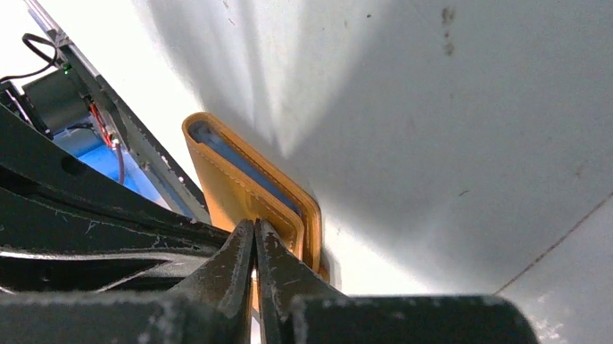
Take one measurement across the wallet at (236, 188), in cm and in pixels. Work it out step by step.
Actual size ≈ 7.0 cm
Edge pixels: (189, 150), (319, 257)
Size in pixels = √((319 - 189)² + (257 - 150)²) = 168 px
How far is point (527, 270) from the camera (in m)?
0.07
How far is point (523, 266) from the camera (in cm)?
7.2
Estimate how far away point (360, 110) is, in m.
0.09
